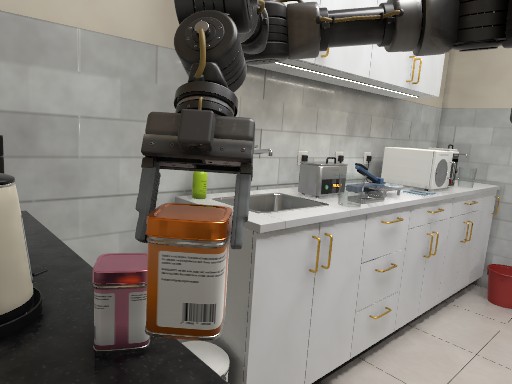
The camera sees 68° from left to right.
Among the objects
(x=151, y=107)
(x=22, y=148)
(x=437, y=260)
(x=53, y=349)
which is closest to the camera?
(x=53, y=349)

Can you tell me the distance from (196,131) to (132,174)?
124.6 centimetres

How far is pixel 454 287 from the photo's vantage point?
276.9 cm

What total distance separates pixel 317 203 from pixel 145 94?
885 mm

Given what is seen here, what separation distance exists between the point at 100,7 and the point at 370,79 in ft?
4.428

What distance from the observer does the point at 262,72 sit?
6.226ft

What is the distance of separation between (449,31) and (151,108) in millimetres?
1173

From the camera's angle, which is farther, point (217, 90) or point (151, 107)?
point (151, 107)

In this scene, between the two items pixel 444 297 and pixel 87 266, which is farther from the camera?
pixel 444 297

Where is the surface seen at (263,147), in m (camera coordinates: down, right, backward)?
(-0.234, 0.039, -1.987)

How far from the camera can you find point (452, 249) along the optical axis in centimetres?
260.9

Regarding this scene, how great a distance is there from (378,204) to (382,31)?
1.274 metres

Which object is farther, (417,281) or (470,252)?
(470,252)

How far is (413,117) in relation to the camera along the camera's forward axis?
305.6 centimetres

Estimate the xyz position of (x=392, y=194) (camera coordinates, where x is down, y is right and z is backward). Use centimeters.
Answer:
(1.4, 78.9, -218.2)

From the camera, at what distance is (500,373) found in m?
2.016

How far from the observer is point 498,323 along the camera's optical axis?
2586 mm

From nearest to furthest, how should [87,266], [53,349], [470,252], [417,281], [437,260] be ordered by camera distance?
[53,349], [87,266], [417,281], [437,260], [470,252]

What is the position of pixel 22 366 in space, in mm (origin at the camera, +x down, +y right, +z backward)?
(219, -293, -473)

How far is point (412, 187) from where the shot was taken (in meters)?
2.576

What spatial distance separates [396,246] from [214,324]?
1.847m

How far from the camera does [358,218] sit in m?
1.714

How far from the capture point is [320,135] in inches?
90.17
